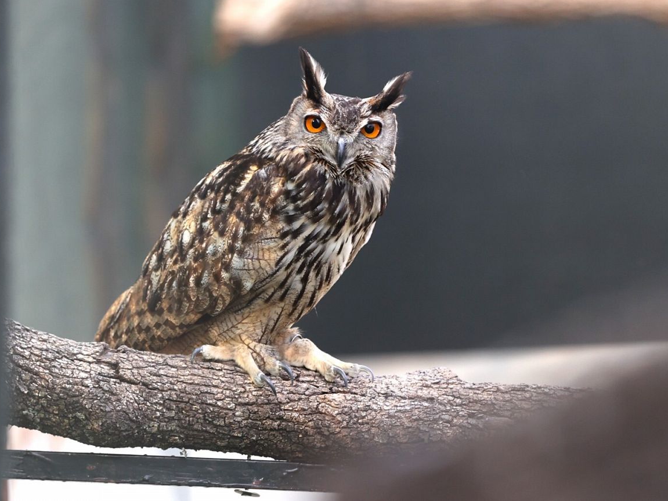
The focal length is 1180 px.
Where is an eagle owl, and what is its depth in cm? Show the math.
Pixel: (268, 238)
Edge pixels: (173, 352), (404, 74)
Span in the image = √((404 − 173)² + (352 − 74)²) = 361 px
Actual span ≈ 64.0 cm
Distance from the camera = focal length × actual span / span in the image = 1180 × 64.0 / 361 = 209.2 cm
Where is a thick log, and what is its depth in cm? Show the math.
Pixel: (246, 409)
Edge pixels: (10, 390), (571, 395)
Span in the image = √((571 − 10)² + (395 − 390)²) = 561 px
Actual span ≈ 92.5 cm
Distance from the camera = focal length × actual span / span in the image = 1180 × 92.5 / 561 = 194.6 cm
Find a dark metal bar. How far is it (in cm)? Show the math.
Pixel: (168, 469)
Edge pixels: (7, 464), (333, 478)
Span in the image = √((333 − 7)² + (478 − 464)²) = 326 px
Actual span ≈ 50.8 cm
Distance from the camera = focal length × actual span / span in the image = 1180 × 50.8 / 326 = 183.9 cm
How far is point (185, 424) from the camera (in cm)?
196.0
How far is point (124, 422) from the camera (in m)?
1.93
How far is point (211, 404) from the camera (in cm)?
197.6
